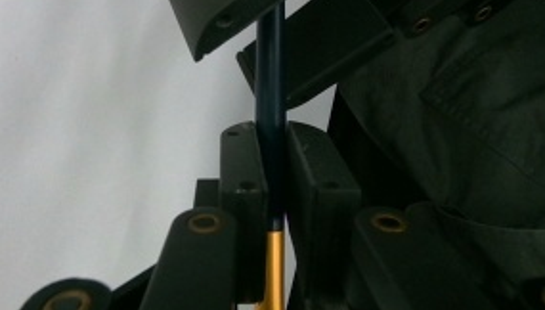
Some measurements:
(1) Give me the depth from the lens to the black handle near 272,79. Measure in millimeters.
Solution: Approximately 91 mm
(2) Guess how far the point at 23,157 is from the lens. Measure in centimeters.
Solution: Approximately 15.0 cm
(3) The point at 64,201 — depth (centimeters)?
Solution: Approximately 15.3 cm
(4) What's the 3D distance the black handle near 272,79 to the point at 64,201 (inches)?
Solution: Approximately 4.2 in
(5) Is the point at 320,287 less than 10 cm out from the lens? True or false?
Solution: True
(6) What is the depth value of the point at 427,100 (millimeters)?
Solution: Approximately 314 mm
